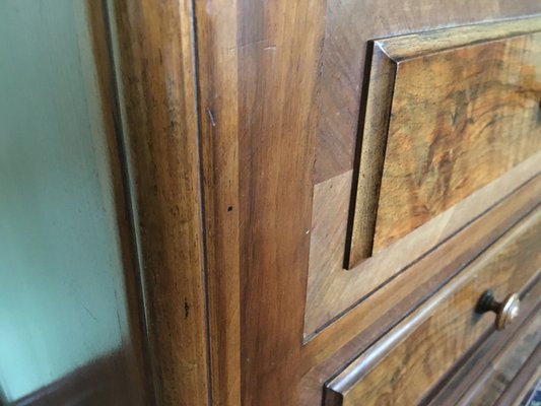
I need to know if the knob shaft is closer than 240 millimetres to the camera. Return a boolean.

False

What's the depth of point column 285, row 79 in this frame?

303 millimetres.

Can you tell how far point column 18, row 24 is from the camera?

326 millimetres.

Is point column 66, row 103 at less than 210 millimetres from the camera? Return a boolean.

False

What's the depth of point column 351, row 7 in this frame?

315 millimetres.

